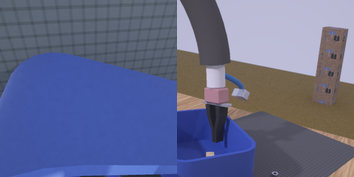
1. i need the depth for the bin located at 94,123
Roughly 6.7 centimetres from the viewpoint.
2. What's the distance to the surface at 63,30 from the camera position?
10.9 centimetres or so.
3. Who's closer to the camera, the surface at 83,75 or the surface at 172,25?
The surface at 83,75, I think.
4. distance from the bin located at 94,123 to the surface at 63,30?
It's about 7.4 centimetres.
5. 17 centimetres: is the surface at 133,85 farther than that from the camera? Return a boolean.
False
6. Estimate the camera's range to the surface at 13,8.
9.7 centimetres.
